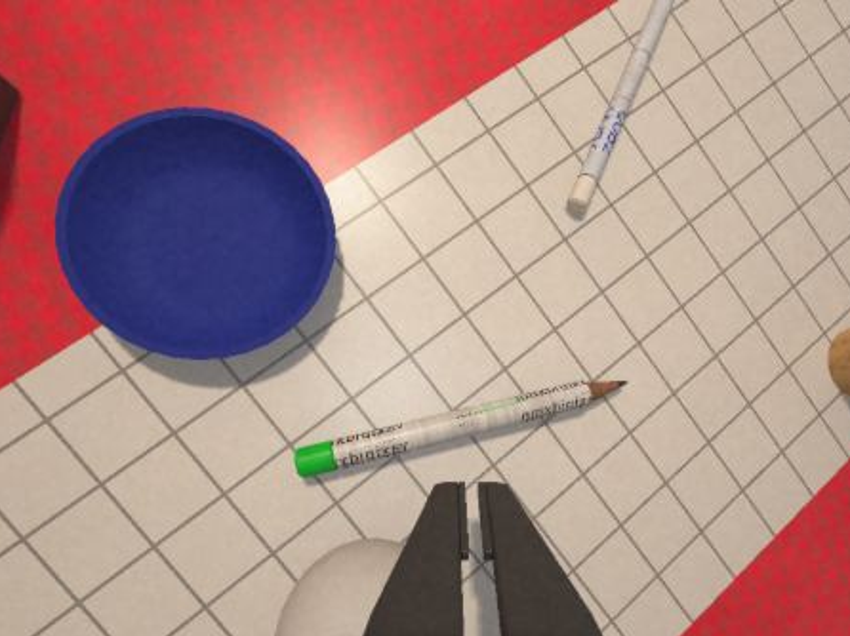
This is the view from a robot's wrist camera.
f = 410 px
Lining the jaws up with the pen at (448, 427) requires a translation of 7 mm left and 1 mm up.
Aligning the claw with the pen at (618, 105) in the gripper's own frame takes 66 mm right and 105 mm up.
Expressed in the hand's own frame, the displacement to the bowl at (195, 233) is 95 mm left, 64 mm up and 58 mm forward.
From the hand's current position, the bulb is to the left.
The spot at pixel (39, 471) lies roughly 143 mm from the fingertips.
